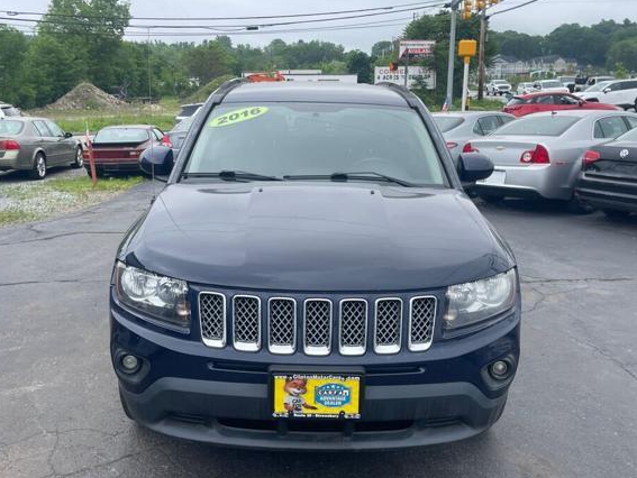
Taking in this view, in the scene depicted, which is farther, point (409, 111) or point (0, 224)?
point (0, 224)

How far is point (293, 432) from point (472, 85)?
72.2 metres

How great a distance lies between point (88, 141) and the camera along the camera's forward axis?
1439 cm

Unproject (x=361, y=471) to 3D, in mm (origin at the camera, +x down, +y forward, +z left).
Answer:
(1135, 3163, -208)

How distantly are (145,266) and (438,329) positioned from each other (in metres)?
1.27

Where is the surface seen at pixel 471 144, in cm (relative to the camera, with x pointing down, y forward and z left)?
(-151, 1040, -243)

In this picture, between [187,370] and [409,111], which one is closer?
[187,370]

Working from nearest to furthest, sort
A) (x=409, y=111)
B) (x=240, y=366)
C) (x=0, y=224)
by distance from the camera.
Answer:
(x=240, y=366) < (x=409, y=111) < (x=0, y=224)

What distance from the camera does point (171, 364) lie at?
2.63m

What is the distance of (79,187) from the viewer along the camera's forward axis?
14.1 metres

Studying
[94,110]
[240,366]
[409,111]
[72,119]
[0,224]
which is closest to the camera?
[240,366]

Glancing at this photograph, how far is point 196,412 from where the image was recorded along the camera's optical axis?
263cm

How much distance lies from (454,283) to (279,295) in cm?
73

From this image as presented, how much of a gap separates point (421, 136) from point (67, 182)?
12789 mm

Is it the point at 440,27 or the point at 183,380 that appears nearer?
the point at 183,380

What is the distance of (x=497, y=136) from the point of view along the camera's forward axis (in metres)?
10.5

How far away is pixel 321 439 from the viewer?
8.70 ft

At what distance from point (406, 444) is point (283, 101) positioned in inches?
99.0

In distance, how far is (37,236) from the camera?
8710mm

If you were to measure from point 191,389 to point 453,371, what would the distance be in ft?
3.46

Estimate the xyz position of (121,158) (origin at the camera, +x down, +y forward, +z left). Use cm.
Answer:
(-187, 1523, 458)

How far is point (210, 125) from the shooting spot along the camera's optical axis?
4228 millimetres

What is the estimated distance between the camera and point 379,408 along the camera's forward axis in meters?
2.57
